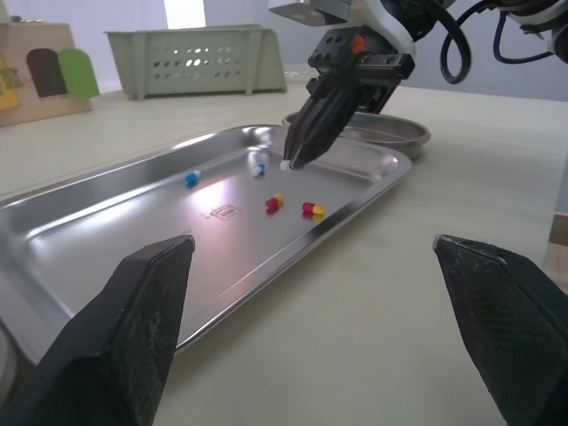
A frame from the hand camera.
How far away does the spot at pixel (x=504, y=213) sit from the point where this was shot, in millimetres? Approximately 267 millimetres.
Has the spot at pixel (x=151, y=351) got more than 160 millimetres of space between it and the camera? No.
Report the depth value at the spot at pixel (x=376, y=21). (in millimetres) Somewhere near 222 millimetres.
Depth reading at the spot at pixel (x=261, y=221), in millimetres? That's 260 millimetres.
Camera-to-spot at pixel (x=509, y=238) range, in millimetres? 237 millimetres or so.
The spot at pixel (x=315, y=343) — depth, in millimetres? 162 millimetres or so.
